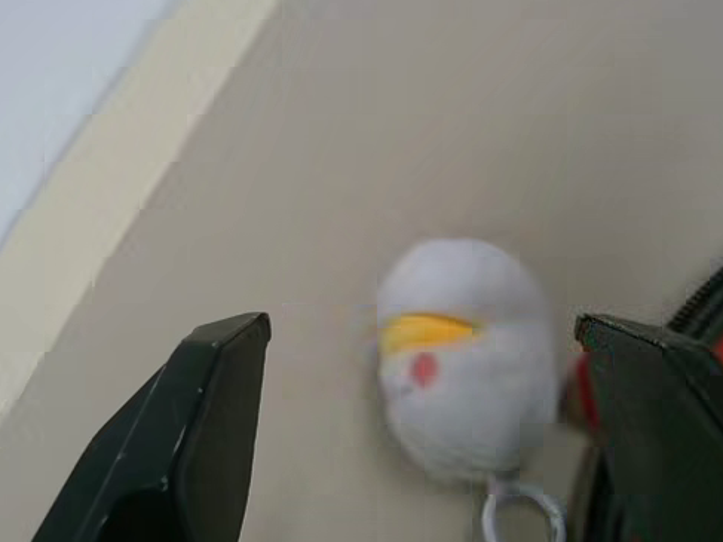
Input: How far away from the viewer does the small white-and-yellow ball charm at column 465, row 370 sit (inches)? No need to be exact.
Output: Depth: 6 in.
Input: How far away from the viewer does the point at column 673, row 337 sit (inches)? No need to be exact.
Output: Depth: 3 in.
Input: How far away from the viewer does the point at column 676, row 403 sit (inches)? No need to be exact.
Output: Depth: 3 in.
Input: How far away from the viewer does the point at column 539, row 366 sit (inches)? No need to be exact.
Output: Depth: 6 in.
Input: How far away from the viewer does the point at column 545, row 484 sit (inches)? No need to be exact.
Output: Depth: 6 in.
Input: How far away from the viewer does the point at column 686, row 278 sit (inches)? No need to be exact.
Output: Depth: 6 in.
